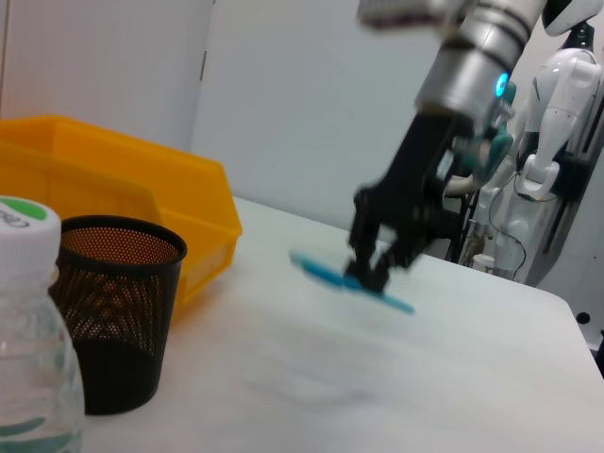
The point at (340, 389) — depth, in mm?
roughly 448mm
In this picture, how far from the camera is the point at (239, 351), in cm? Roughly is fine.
roughly 47cm
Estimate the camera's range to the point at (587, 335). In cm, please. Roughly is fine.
roughly 197cm
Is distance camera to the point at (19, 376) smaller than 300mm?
yes
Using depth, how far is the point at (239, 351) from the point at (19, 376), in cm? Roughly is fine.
roughly 31cm
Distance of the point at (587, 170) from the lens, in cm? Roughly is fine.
roughly 186cm
